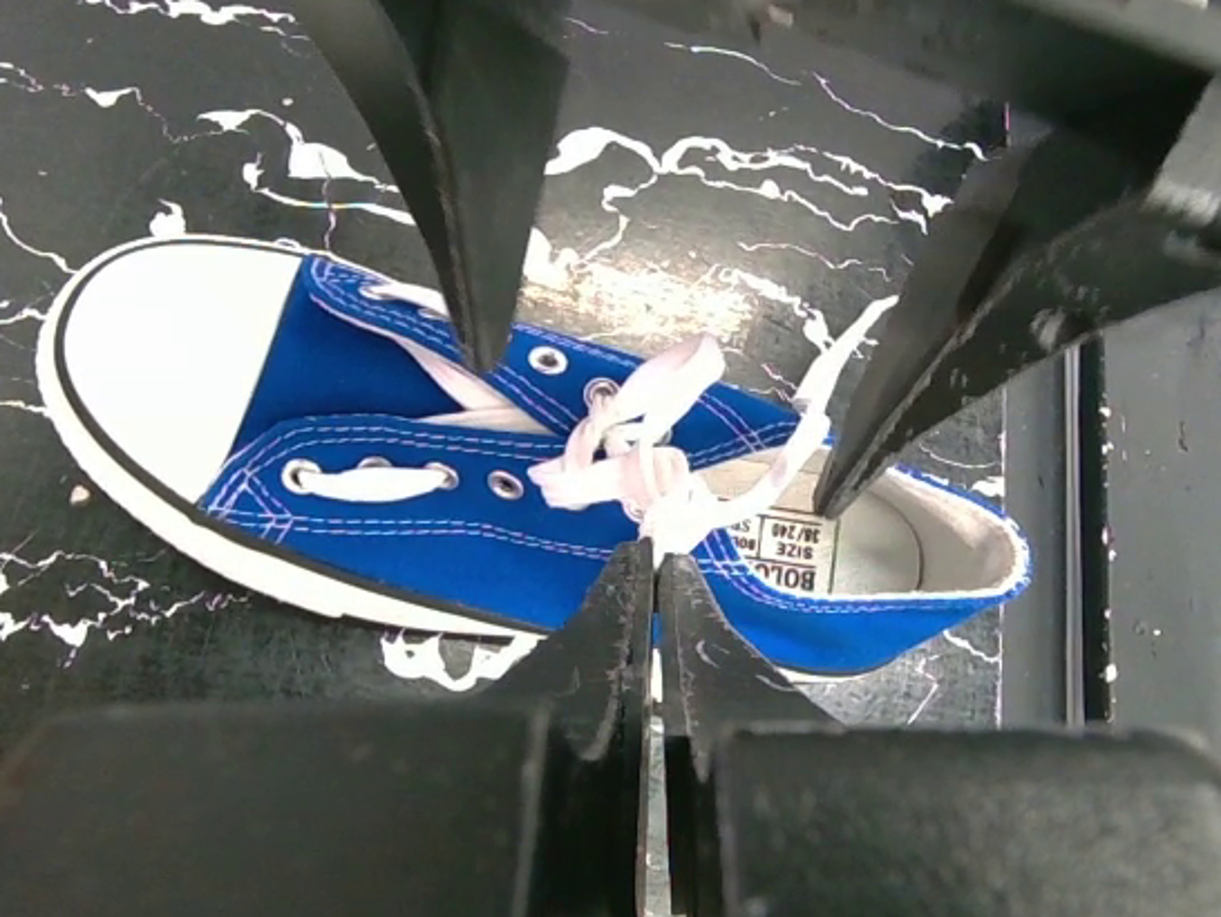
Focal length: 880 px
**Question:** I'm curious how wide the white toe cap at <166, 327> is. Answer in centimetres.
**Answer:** 5 cm

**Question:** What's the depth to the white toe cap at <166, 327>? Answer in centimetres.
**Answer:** 21 cm

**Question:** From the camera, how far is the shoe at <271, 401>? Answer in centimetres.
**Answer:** 21 cm

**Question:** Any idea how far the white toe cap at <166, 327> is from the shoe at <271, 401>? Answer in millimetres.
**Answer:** 31 mm

